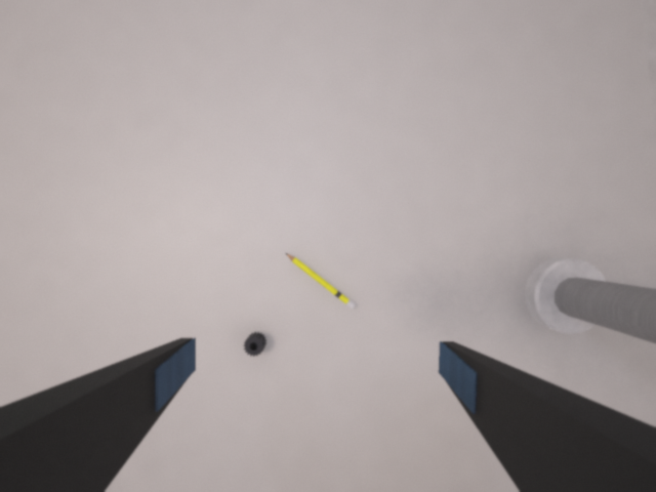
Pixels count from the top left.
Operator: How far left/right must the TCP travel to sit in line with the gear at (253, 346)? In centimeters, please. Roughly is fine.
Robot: left by 8
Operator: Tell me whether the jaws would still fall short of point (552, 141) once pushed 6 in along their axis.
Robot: yep
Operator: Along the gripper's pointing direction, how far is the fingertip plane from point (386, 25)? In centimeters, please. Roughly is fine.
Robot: 25
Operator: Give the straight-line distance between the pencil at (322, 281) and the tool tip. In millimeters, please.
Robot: 234
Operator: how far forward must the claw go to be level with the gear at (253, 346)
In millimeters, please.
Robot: 230
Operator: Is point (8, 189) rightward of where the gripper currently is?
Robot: nope
